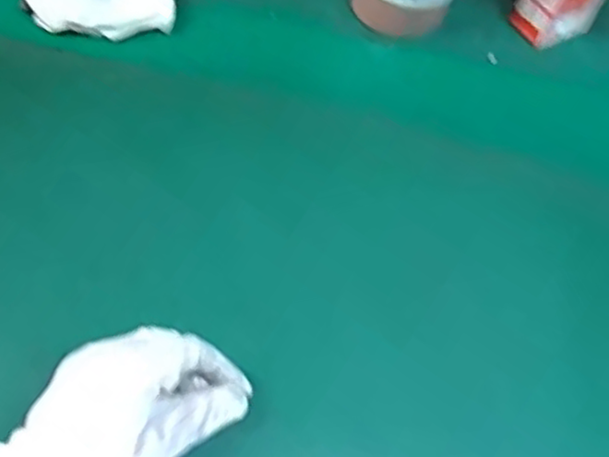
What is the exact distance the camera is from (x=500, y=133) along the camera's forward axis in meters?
0.61

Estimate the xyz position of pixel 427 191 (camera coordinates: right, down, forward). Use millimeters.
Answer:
(97, -33, 580)

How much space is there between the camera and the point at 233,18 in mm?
629

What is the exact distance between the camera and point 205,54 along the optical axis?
0.60 meters

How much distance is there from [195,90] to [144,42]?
0.07 m

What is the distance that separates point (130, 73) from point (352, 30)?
0.21 meters

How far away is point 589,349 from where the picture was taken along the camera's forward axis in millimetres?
525

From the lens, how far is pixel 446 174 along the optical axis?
58.8cm

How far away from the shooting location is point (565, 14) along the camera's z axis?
0.65 m

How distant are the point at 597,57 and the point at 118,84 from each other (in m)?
0.44

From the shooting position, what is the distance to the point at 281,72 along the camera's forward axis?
598mm

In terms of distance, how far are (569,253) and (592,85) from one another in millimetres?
182

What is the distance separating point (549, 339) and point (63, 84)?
0.41 m

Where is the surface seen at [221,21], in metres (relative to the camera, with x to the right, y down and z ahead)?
(-0.077, -0.192, 0.621)

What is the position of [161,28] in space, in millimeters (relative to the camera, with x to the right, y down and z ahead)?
(-130, -181, 601)

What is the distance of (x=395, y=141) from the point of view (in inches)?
23.22

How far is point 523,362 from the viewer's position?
0.52m

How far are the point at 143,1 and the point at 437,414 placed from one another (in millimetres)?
415
